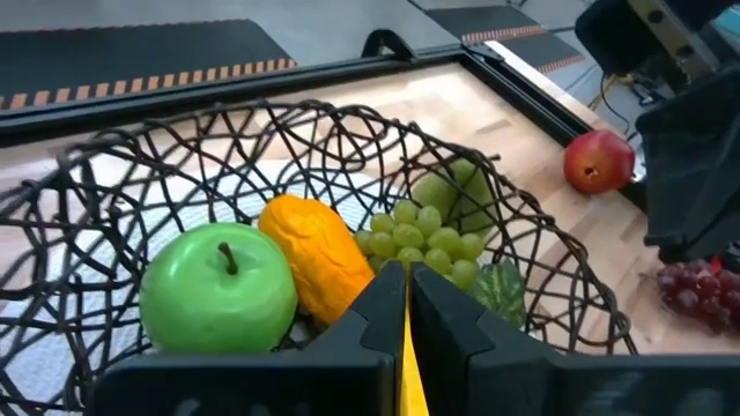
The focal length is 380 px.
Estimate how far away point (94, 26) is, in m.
1.739
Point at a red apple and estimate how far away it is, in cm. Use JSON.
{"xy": [599, 155], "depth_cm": 44.4}
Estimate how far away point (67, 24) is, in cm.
168.5
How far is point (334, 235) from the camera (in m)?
0.244
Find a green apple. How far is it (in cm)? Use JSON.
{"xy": [216, 294], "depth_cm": 18.3}
